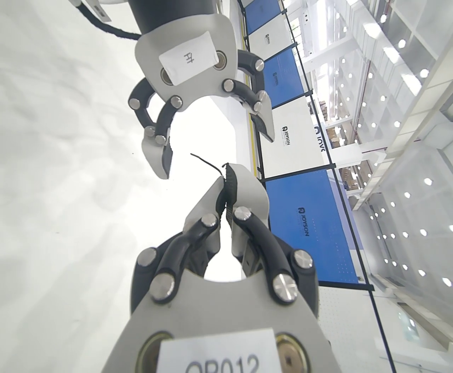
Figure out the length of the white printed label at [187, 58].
About 3.9 cm, I think.
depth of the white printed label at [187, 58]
Somewhere near 11.4 cm.
